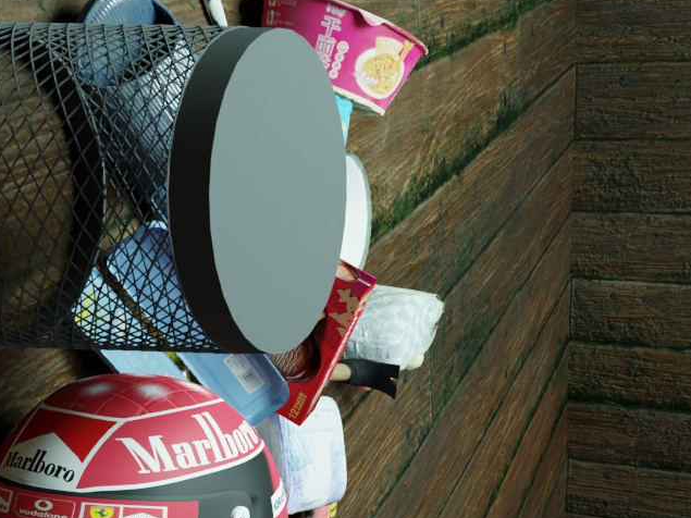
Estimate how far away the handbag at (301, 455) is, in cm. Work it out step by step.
Edges: (276, 414), (311, 510)
True size ≈ 11.2 cm
Apparent size = √((311 - 276)² + (510 - 414)²) = 102 px
Focal length ≈ 1000 px
Distance = focal length · true size / apparent size = 1000 · 11.2 / 102 = 109.8 cm
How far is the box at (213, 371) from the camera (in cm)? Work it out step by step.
Edges: (114, 248), (255, 425)
True size ≈ 18.9 cm
Apparent size = √((255 - 114)² + (425 - 248)²) = 226 px
Distance = focal length · true size / apparent size = 1000 · 18.9 / 226 = 83.6 cm
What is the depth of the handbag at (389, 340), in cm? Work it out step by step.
Edges: (414, 289), (370, 387)
True size ≈ 13.9 cm
Apparent size = √((414 - 370)² + (387 - 289)²) = 107 px
Distance = focal length · true size / apparent size = 1000 · 13.9 / 107 = 129.9 cm
